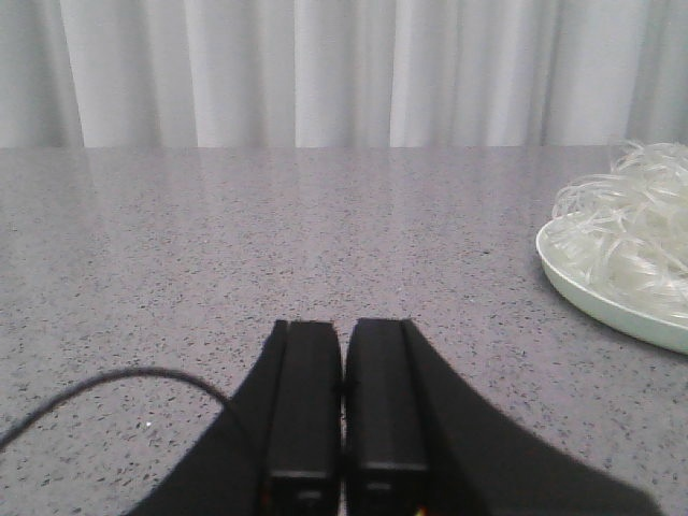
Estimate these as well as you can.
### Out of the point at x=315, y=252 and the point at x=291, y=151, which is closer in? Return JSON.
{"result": "point at x=315, y=252"}

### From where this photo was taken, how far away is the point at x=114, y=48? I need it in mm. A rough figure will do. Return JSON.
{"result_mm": 663}

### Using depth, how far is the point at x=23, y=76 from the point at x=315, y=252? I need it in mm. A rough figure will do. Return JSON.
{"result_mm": 527}

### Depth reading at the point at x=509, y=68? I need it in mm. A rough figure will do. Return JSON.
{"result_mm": 658}

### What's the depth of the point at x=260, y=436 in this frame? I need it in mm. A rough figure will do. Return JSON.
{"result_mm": 75}

